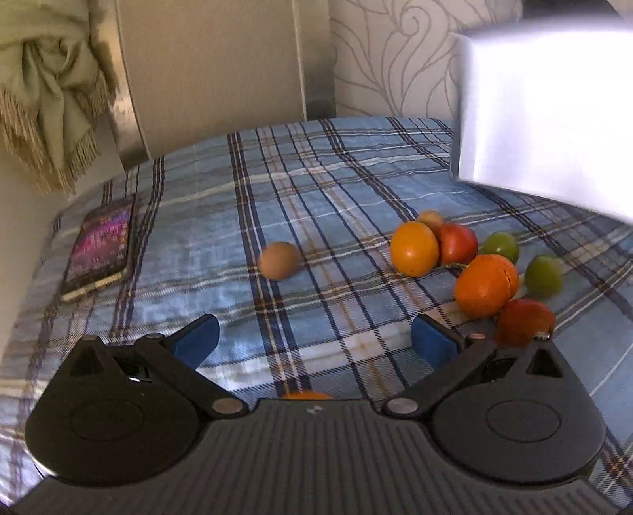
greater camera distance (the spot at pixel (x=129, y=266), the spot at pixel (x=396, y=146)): The spot at pixel (x=396, y=146)
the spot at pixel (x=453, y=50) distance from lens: 48.7cm
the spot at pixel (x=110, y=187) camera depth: 33.4cm
